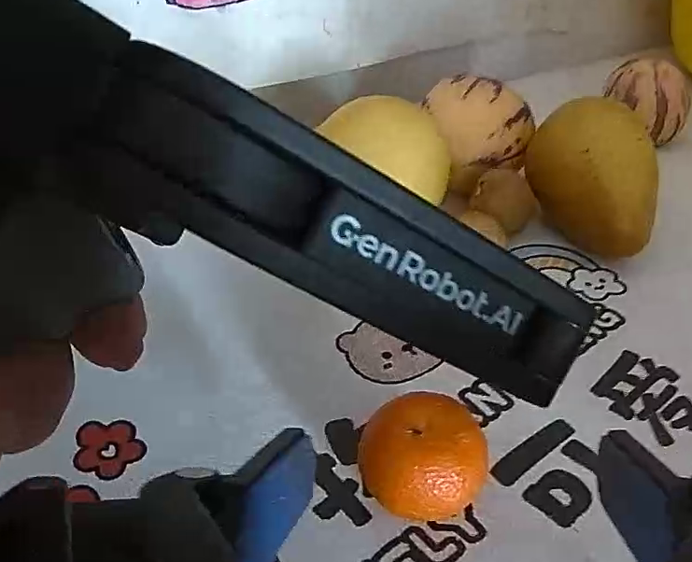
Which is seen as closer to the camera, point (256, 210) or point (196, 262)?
point (256, 210)

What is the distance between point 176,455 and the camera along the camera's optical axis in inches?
7.51

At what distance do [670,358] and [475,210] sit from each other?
88 mm

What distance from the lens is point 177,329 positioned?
22.8cm

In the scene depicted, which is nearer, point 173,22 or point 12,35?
point 12,35

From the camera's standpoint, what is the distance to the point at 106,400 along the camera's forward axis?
0.203 m

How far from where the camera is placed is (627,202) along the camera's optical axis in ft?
0.802

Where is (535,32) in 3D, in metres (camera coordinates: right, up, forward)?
(0.111, 0.151, 0.392)

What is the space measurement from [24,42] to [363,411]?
15.0cm

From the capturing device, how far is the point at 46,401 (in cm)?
12.1

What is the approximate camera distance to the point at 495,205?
0.259m

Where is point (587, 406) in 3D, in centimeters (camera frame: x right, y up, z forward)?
(7.5, -4.0, 20.6)

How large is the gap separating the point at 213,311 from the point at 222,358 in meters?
0.021

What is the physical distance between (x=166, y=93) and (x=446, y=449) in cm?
11.0

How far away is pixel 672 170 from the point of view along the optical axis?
32.6cm

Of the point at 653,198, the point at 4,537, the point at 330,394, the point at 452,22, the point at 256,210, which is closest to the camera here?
the point at 4,537

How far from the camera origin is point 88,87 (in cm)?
8.9
